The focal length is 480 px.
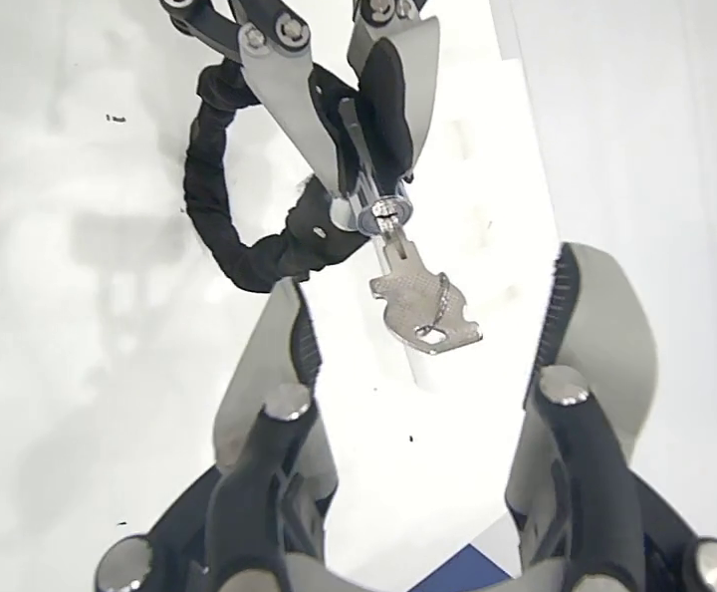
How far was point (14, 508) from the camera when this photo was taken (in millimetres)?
382

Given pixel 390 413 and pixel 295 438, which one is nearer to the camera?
pixel 295 438

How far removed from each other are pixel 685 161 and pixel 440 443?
5.908 feet

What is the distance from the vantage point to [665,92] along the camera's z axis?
1597mm

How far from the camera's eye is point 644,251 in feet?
5.235

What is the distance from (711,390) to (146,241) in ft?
7.544

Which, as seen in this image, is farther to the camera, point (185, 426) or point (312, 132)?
point (185, 426)

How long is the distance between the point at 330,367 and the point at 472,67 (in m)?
0.333

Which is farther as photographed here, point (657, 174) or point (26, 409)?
point (657, 174)

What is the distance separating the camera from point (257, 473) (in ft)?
0.261

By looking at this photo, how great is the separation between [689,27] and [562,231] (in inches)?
45.07

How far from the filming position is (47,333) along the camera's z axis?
38.0 centimetres

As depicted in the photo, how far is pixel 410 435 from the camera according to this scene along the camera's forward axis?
52.0 cm

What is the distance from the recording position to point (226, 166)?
16.35 inches

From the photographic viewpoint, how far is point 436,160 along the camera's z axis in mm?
464

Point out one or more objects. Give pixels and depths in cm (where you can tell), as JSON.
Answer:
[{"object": "lock", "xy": [426, 308]}, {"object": "keyhole", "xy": [389, 209], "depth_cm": 16.1}]

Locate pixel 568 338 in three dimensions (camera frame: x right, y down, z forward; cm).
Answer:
(4.0, 0.8, 8.8)

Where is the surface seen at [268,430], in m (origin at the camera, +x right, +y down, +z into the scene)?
(-0.016, 0.023, 0.088)
